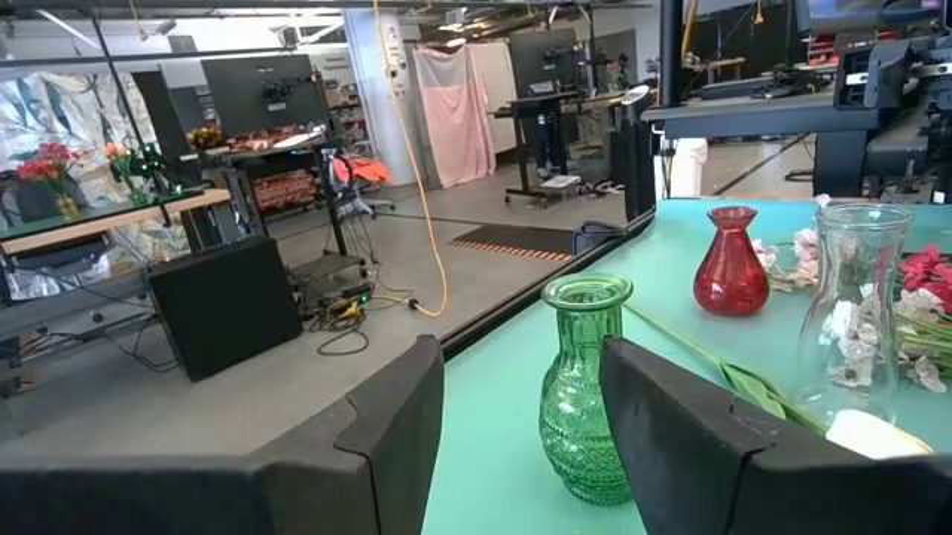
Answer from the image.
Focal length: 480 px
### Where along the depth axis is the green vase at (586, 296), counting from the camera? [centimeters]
Roughly 26.5 cm.

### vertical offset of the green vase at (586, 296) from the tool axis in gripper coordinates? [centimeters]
Down by 4.8 cm.

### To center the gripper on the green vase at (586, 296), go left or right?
Right.

